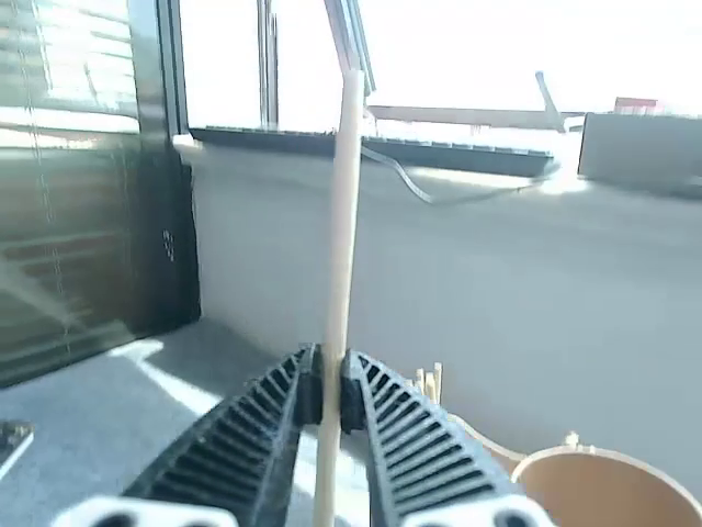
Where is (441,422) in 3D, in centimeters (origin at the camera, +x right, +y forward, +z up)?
(1.5, 9.7, -3.1)

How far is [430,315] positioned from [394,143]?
185 mm

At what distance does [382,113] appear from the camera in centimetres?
92.8

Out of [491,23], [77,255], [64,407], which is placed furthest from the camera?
[491,23]

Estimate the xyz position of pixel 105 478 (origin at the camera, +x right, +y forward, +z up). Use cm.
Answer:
(-23.9, 46.0, -19.8)

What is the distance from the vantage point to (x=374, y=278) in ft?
1.847

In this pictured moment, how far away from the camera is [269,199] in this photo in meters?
0.636

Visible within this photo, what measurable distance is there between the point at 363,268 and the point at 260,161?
0.177 meters

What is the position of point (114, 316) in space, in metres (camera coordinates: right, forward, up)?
(-0.341, 0.680, -0.072)

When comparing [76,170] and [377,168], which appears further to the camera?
[76,170]

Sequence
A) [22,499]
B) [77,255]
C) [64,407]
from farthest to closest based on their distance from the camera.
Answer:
[77,255] → [64,407] → [22,499]

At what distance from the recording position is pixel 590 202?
0.382 m

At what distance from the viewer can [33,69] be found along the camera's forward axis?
54.9cm

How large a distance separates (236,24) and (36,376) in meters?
0.546

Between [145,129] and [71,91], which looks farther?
[145,129]

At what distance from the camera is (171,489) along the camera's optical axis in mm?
79

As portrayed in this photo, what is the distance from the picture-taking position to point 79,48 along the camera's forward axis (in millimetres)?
581

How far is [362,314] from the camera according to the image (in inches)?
23.11

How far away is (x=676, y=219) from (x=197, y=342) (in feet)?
2.014

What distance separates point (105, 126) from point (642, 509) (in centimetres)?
66.3

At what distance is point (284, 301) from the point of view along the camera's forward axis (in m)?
0.661

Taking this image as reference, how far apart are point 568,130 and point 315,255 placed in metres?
0.420
